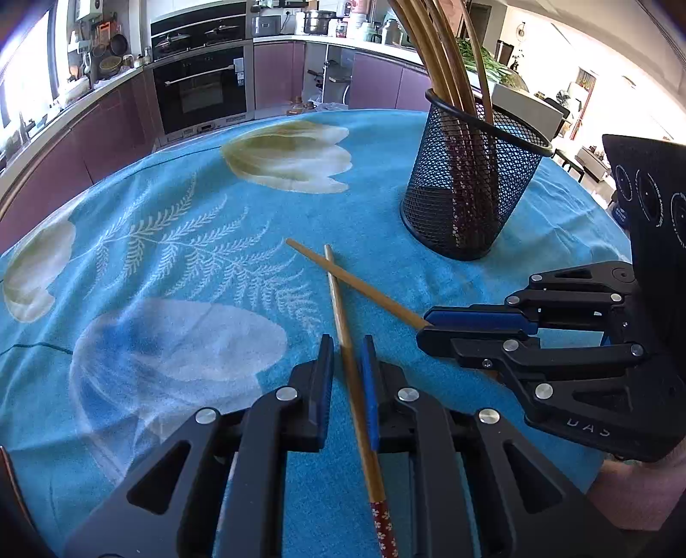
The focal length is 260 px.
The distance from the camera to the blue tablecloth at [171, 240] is 15.6 cm.
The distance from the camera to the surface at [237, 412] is 7.3 cm.
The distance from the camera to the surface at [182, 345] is 11.7 cm.
